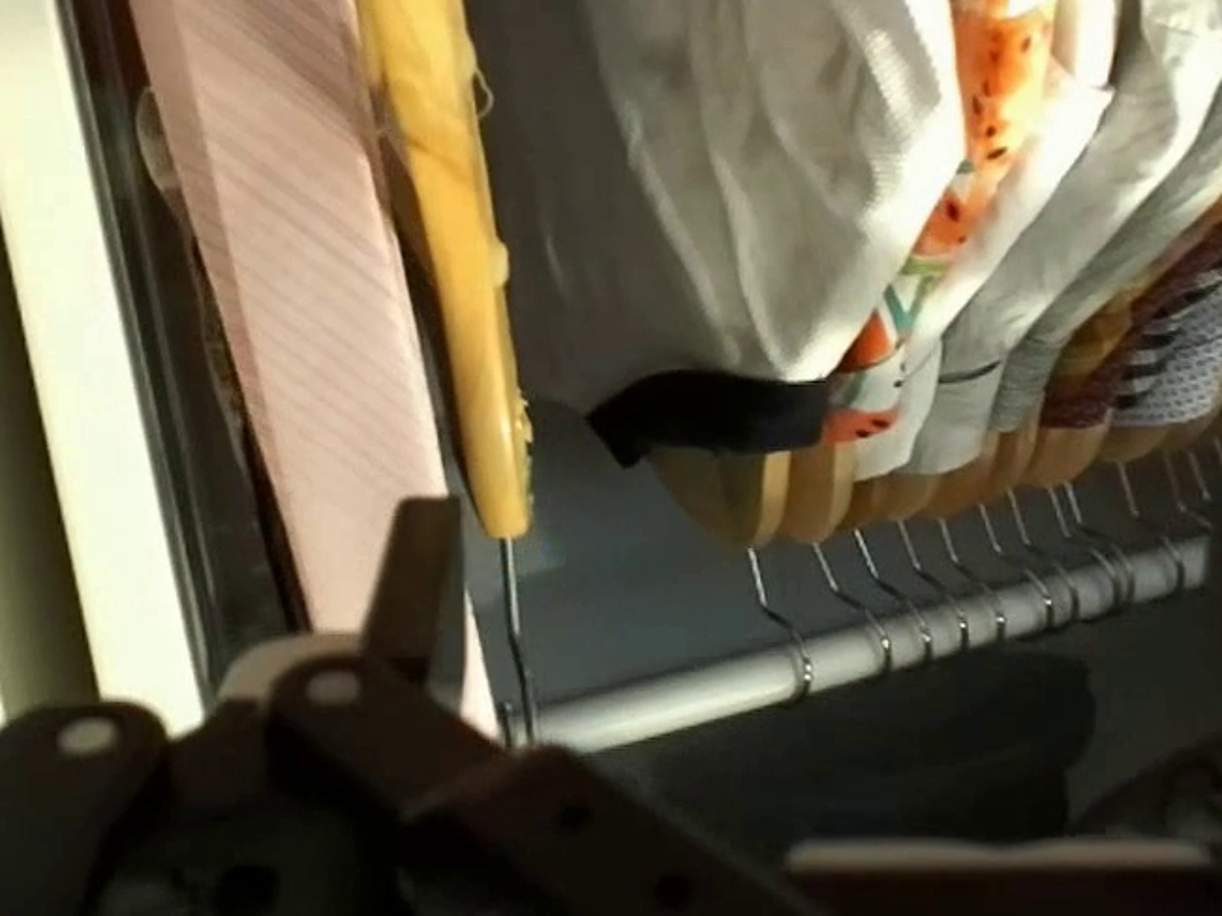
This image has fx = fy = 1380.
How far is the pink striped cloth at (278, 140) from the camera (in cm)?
29.5
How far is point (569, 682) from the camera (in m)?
0.615
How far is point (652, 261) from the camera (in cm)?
59.0
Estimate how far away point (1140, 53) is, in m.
0.461
